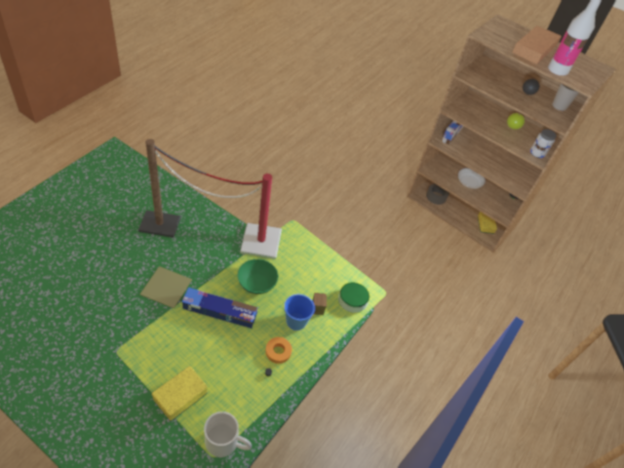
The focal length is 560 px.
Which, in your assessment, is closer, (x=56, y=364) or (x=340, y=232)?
(x=56, y=364)

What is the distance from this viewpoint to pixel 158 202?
5.194ft

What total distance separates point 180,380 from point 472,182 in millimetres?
1961

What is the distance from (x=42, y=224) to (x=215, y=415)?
811mm

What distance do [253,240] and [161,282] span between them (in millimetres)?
300

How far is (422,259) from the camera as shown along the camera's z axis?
8.983 ft

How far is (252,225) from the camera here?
1.704 meters

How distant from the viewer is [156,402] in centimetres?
131.7

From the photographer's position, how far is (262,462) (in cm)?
203.1

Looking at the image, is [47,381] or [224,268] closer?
[47,381]

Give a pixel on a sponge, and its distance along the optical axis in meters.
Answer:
[179, 393], 1.315 meters

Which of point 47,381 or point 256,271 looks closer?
point 47,381

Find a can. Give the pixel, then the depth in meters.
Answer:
(353, 296), 1.564 meters

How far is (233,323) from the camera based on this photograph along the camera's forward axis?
58.85 inches

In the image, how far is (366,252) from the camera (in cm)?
272.2

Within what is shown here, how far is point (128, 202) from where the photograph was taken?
171.9 centimetres

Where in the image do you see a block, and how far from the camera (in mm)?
[319, 303], 1519 mm

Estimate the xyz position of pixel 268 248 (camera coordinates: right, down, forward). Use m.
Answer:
(-0.129, 0.042, 1.658)

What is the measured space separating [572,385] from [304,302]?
1.496 m

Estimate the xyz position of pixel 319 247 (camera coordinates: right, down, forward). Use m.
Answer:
(0.021, 0.040, 1.705)
